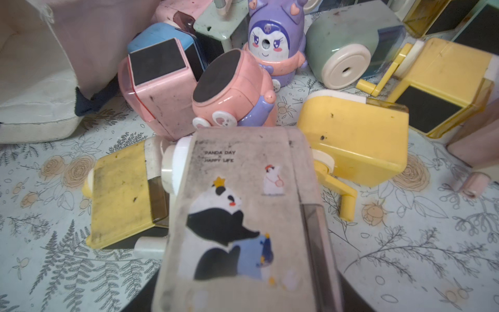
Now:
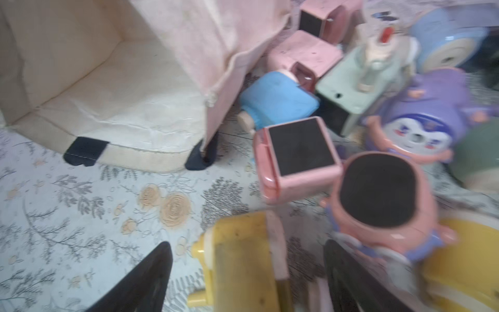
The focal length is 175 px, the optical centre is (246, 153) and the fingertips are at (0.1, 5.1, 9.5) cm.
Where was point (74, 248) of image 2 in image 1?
out of view
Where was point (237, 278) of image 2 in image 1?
[113, 189]
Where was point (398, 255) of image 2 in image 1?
[223, 113]
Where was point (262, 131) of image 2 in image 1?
[126, 58]
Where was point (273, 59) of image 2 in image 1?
[159, 14]
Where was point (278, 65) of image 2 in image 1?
[164, 18]
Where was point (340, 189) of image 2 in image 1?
[194, 89]
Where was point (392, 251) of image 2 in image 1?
[218, 111]
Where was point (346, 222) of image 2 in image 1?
[195, 109]
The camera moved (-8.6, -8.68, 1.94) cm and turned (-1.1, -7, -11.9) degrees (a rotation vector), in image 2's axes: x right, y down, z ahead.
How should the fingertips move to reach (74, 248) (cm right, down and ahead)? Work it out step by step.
In image 1: out of view, so can't triangulate
Estimated depth ≈ 20.8 cm
Right of the camera ≈ -20.6 cm
Down from the camera ≈ 10.5 cm
Offset = (right, down, depth) − fingertips = (-20.6, 10.5, 20.8) − (0.1, 5.1, 9.5) = (-20.7, 5.4, 11.3) cm
Would closing now pinch that exact spot? no
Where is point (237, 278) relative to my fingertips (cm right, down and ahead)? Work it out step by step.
In image 1: (113, 189)
Lens distortion: small
With the camera's turn undone = (113, 189) rotated by (1.1, 7, 11.9) degrees = (140, 159)
Parallax in y = 159 − 278 = -119 px
Pixels from centre = 159 − 153 = 6 px
Depth = (focal length × move down − pixels from centre × move ahead) / parallax = (175 × (-8.68) − 6 × 1.94) / (-119) = (-1519 − 11.64) / (-119) = -1530.64 / (-119) = 12.9 cm
Right of the camera ≈ -0.7 cm
Down from the camera ≈ 8.6 cm
Offset = (right, down, depth) − fingertips = (-0.7, 8.6, 12.9) − (0.1, 5.1, 9.5) = (-0.8, 3.5, 3.4) cm
Would closing now pinch that exact spot? no
